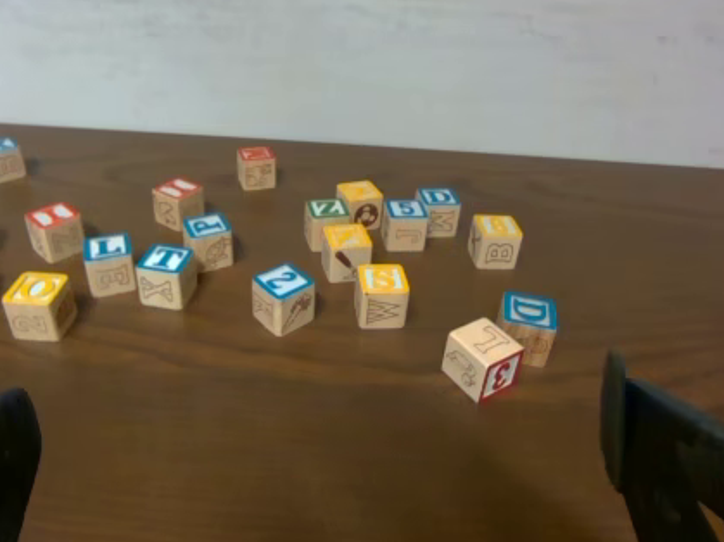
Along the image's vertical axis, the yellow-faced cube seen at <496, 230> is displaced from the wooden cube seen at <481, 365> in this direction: up.
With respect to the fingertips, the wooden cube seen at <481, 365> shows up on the right side of the frame.
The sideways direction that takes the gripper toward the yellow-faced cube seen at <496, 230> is right.
